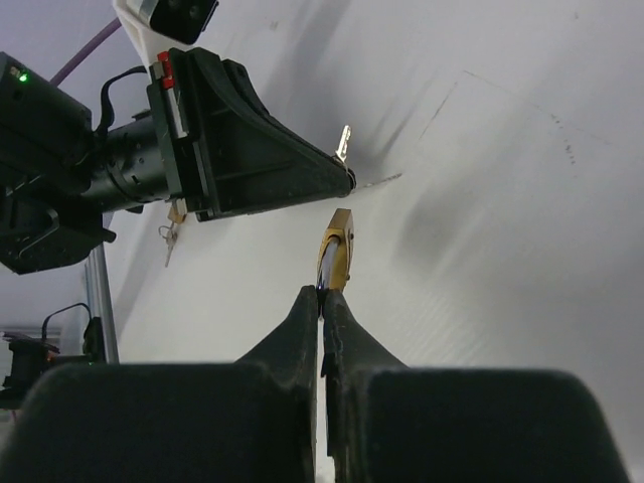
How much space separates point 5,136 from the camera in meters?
0.21

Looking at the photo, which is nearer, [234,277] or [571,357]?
[571,357]

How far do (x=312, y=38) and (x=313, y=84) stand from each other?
0.143 feet

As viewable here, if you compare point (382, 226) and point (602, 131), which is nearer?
point (602, 131)

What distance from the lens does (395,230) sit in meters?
0.23

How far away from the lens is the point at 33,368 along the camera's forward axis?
1.814ft

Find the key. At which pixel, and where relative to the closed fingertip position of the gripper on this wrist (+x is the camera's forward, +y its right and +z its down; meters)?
(344, 141), offset (0.096, 0.013, -0.084)

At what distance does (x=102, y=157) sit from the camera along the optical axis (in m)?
0.26

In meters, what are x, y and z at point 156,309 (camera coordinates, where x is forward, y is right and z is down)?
(0.486, -0.209, 0.078)

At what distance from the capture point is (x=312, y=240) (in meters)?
0.28

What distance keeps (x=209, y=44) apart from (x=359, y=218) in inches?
14.76

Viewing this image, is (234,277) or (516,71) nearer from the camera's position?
(516,71)

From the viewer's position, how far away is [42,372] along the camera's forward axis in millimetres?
562

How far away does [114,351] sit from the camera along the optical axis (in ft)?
1.95

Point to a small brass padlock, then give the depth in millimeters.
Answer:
(339, 247), 161 millimeters

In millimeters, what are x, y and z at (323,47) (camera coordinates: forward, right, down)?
(307, -2, -155)

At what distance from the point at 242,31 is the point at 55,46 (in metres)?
0.36

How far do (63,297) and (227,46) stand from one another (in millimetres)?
720

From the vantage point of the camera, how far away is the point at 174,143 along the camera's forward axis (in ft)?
0.74
